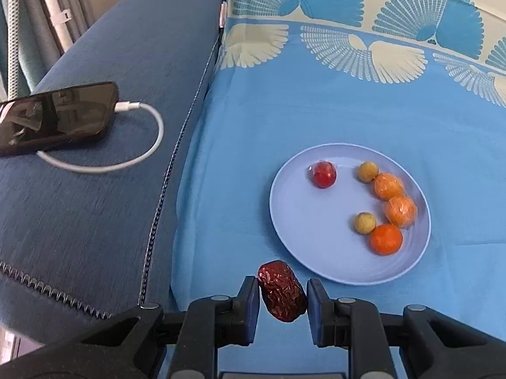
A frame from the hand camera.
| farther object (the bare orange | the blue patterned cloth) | blue patterned cloth |
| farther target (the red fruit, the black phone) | red fruit |
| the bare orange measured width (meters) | 0.040 |
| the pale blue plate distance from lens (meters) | 0.378 |
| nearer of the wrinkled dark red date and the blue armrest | wrinkled dark red date |
